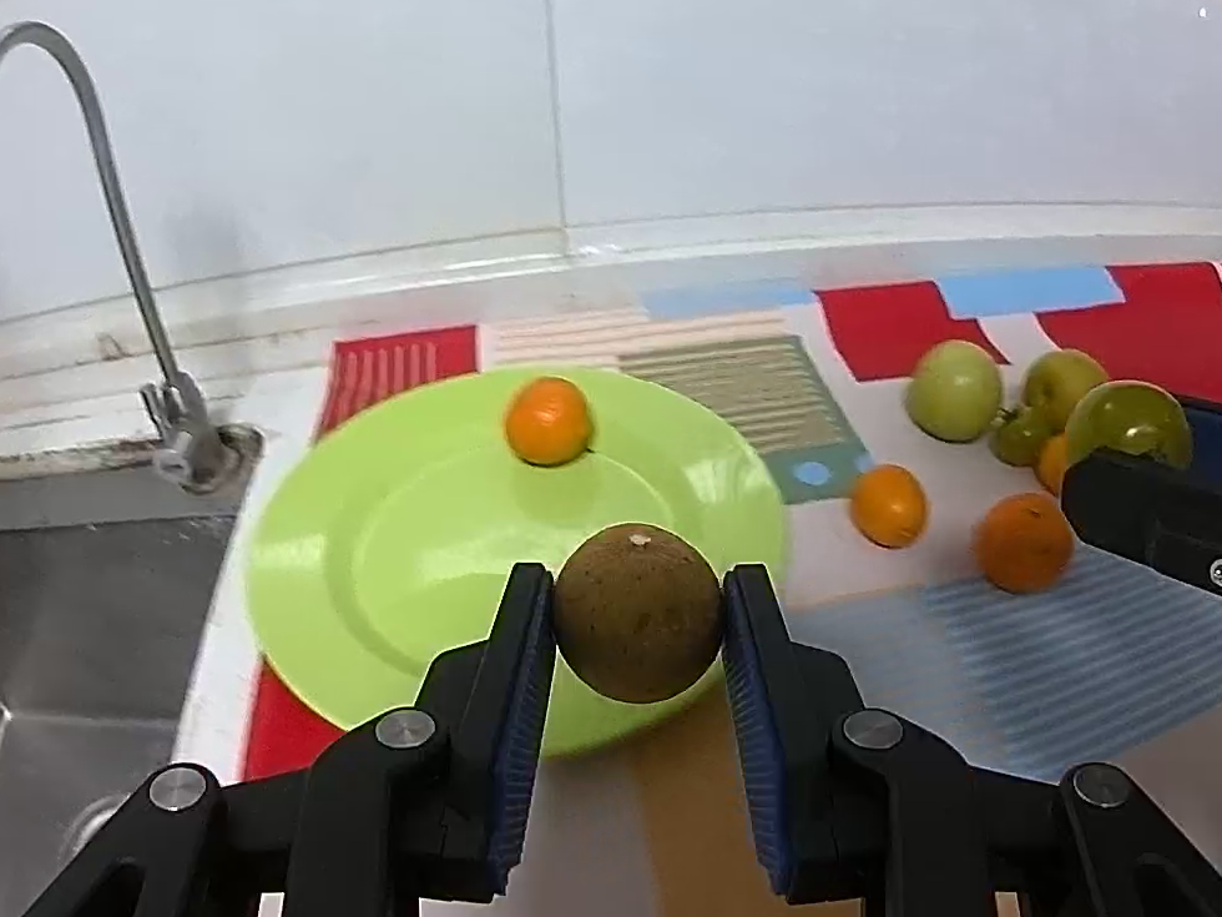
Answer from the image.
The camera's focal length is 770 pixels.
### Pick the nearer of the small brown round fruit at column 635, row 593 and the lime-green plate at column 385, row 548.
The small brown round fruit is closest.

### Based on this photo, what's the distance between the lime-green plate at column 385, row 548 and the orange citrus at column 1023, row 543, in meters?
About 0.260 meters, straight-line.

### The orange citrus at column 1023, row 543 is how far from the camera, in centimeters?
It's 26.8 centimeters away.

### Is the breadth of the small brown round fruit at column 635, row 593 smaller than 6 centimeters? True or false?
True

